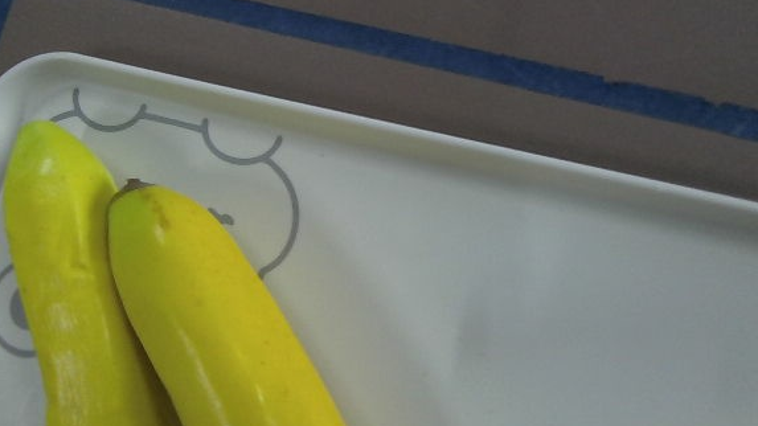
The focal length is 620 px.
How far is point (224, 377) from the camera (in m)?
0.168
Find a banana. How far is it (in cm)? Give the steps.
Pixel: (240, 377)
Endpoints: (151, 362), (270, 295)
Apparent span = √((270 − 151)² + (362 − 295)²) = 137 px
Real span ≈ 3.8 cm
Distance = focal length × real span / apparent span = 620 × 3.8 / 137 = 17.2 cm
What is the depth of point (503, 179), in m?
0.200
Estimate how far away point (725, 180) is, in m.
0.190
